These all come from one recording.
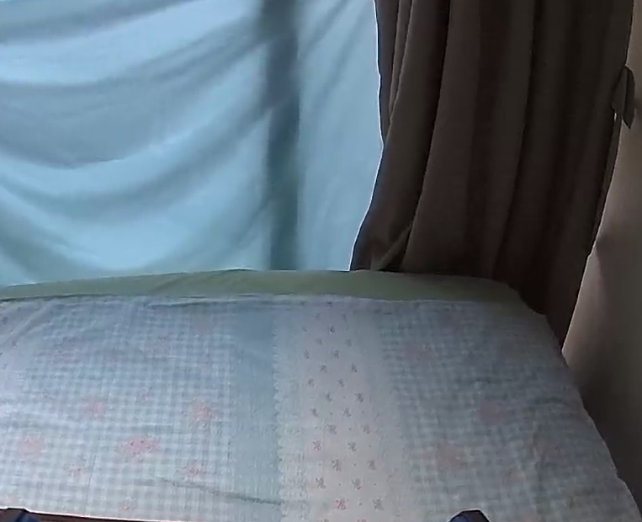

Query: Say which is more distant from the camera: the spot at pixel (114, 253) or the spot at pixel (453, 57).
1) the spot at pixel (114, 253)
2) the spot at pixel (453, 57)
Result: 1) the spot at pixel (114, 253)
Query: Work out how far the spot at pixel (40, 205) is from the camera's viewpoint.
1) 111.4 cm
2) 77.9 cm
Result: 1) 111.4 cm
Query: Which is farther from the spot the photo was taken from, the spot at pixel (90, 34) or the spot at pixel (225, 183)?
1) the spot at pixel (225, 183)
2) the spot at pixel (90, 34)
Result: 1) the spot at pixel (225, 183)
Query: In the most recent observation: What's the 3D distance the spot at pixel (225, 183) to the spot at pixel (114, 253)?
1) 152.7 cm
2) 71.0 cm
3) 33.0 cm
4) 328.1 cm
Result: 3) 33.0 cm
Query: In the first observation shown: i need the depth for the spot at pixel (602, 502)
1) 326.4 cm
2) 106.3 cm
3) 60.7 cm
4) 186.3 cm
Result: 3) 60.7 cm
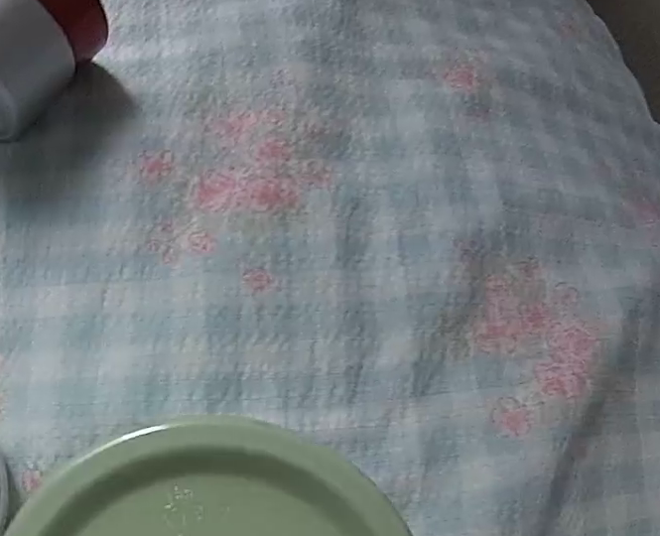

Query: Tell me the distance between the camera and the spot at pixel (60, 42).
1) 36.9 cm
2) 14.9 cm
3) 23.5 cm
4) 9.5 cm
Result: 2) 14.9 cm
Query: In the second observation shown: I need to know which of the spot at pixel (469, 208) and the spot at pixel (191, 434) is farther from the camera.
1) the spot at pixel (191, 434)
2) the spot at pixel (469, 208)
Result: 2) the spot at pixel (469, 208)
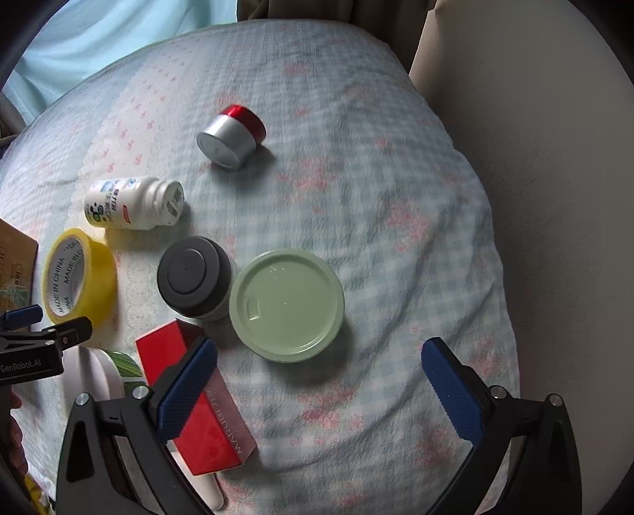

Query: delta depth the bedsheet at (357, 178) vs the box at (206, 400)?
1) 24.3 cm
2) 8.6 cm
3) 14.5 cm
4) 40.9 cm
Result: 2) 8.6 cm
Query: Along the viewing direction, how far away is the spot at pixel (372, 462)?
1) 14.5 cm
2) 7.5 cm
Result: 1) 14.5 cm
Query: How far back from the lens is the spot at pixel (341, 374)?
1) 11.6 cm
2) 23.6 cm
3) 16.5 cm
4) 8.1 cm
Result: 3) 16.5 cm
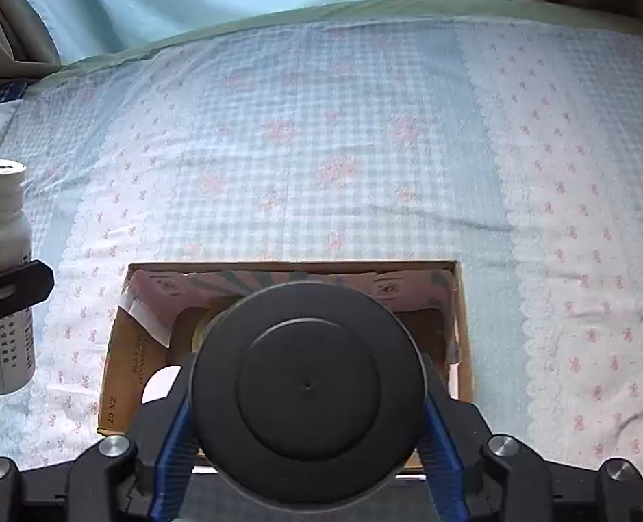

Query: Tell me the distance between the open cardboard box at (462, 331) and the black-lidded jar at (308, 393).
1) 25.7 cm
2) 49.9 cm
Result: 1) 25.7 cm
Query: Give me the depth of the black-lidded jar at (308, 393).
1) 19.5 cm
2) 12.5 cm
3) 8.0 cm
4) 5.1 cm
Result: 3) 8.0 cm
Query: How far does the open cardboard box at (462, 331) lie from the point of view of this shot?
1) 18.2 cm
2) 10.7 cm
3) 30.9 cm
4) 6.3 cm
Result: 3) 30.9 cm
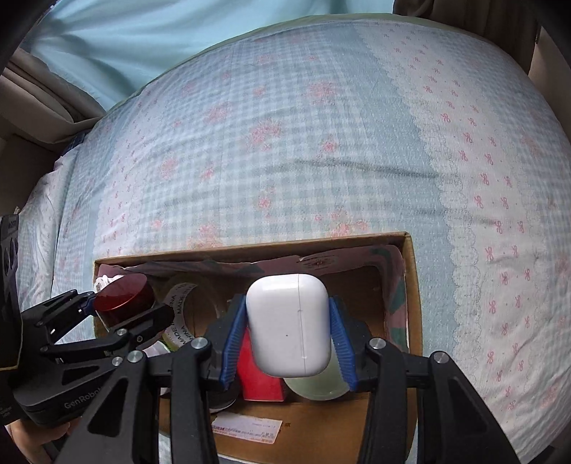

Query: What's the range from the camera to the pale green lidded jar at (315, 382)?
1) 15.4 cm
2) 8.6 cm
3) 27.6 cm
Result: 1) 15.4 cm
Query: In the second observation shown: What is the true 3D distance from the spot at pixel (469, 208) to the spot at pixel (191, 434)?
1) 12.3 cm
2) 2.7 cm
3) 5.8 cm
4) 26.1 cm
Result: 1) 12.3 cm
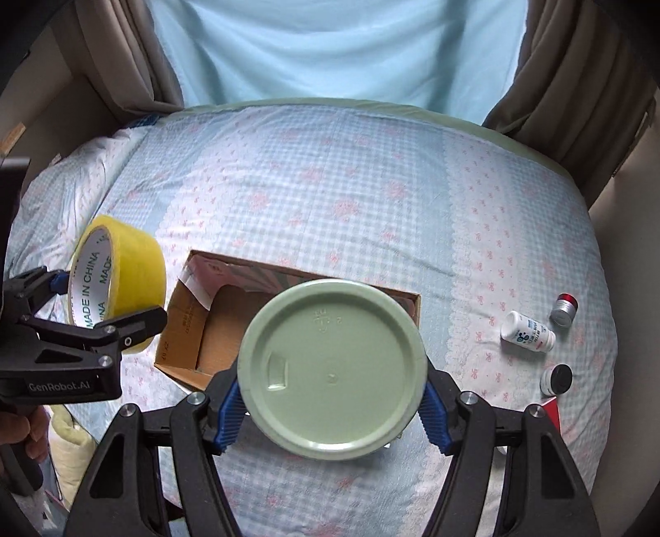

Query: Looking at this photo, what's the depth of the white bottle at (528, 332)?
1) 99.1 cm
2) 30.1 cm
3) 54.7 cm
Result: 2) 30.1 cm
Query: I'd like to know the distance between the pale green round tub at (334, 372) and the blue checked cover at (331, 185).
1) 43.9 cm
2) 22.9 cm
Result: 1) 43.9 cm
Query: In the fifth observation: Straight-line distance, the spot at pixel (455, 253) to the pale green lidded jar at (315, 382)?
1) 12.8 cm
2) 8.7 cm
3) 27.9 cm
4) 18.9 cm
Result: 4) 18.9 cm
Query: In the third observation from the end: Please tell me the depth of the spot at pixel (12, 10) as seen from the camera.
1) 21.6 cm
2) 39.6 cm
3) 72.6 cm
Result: 3) 72.6 cm
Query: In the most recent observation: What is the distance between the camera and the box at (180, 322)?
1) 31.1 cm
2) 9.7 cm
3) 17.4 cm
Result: 1) 31.1 cm
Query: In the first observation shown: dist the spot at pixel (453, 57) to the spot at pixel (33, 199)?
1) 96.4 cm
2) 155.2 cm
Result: 1) 96.4 cm
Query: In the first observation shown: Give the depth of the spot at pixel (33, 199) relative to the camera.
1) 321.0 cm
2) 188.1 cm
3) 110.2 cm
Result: 3) 110.2 cm
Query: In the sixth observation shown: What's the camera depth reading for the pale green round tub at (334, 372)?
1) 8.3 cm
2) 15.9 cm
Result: 1) 8.3 cm
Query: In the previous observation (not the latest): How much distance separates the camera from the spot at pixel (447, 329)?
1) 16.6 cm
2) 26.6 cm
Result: 1) 16.6 cm
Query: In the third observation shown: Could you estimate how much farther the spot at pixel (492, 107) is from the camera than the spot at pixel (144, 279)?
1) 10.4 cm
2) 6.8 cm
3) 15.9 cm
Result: 1) 10.4 cm
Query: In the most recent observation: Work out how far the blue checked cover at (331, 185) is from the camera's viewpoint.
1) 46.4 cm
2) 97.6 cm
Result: 1) 46.4 cm
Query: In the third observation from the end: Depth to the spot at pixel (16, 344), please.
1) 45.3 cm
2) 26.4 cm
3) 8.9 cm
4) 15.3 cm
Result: 4) 15.3 cm
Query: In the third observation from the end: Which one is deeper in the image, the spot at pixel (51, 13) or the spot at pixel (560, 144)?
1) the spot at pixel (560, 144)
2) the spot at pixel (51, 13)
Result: 2) the spot at pixel (51, 13)
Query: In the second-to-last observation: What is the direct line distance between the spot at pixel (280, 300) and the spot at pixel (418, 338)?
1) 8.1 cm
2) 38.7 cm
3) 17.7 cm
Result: 1) 8.1 cm
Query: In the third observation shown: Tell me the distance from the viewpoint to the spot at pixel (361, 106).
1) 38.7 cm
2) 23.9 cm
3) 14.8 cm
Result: 2) 23.9 cm
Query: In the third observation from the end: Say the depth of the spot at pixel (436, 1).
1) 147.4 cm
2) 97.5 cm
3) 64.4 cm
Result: 3) 64.4 cm
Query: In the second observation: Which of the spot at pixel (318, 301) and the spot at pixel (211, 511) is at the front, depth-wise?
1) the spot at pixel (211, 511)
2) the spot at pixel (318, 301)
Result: 1) the spot at pixel (211, 511)
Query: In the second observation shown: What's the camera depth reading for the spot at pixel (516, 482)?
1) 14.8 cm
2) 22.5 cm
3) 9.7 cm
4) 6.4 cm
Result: 1) 14.8 cm
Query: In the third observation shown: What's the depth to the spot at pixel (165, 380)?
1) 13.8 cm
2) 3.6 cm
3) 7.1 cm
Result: 3) 7.1 cm
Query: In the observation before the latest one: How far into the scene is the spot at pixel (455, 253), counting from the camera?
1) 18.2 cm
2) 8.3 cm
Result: 1) 18.2 cm
